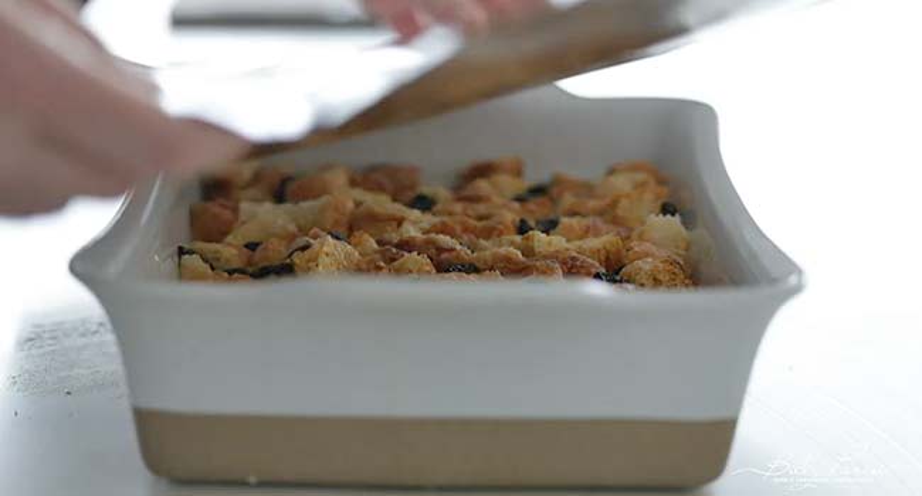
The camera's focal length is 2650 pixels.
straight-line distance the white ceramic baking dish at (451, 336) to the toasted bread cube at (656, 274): 14.2 centimeters
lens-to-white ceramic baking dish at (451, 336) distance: 82.9 centimeters
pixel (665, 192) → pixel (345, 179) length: 13.2 centimeters
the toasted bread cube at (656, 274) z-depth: 94.9 centimeters
